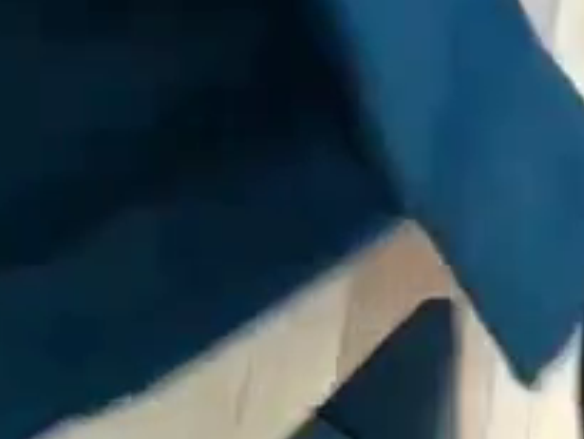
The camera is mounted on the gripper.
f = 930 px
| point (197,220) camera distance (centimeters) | 20 |
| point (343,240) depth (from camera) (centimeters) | 21 |
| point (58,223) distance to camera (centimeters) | 20 |
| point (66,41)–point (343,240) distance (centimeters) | 7 |
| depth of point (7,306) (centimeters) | 20 |
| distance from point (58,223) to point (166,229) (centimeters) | 2 |
